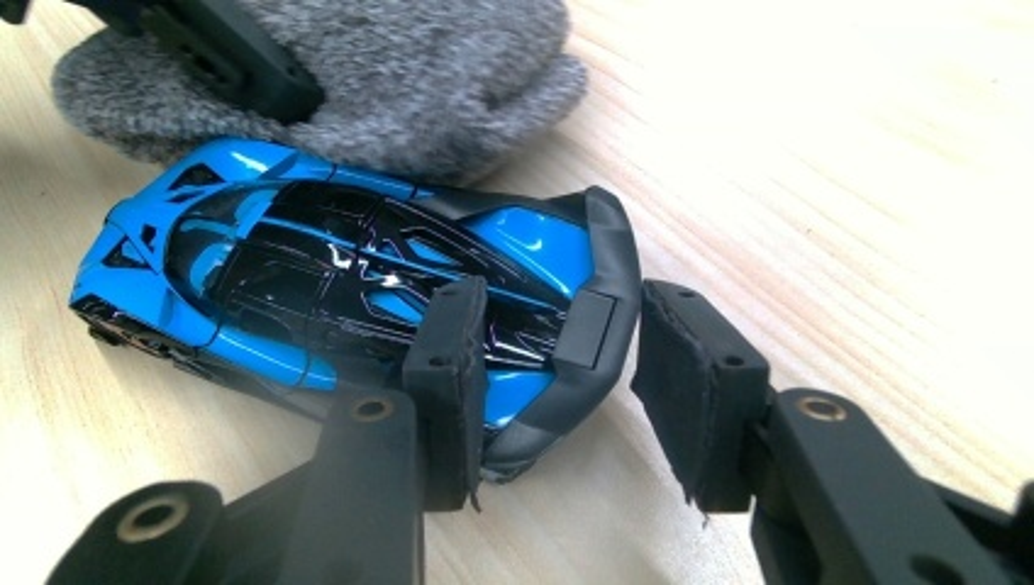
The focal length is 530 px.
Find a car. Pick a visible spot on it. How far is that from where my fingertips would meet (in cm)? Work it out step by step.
Where the fingertips would meet: pixel (558, 322), depth ≈ 11.2 cm
Car: pixel (264, 269), depth ≈ 10.2 cm
Forward = object depth - fingertip depth = 10.2 - 11.2 = -1.0 cm
Right of the fingertips ≈ -5.8 cm
Down from the fingertips ≈ -1.1 cm
Total distance = sqrt(forward^2 + right^2 + down^2) = sqrt((-1.0)^2 + (-5.8)^2 + (-1.1)^2) = 6.0 cm
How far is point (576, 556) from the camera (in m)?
0.113
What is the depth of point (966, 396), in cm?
12.7
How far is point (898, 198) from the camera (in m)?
0.162
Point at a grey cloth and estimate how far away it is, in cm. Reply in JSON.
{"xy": [449, 79], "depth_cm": 13.8}
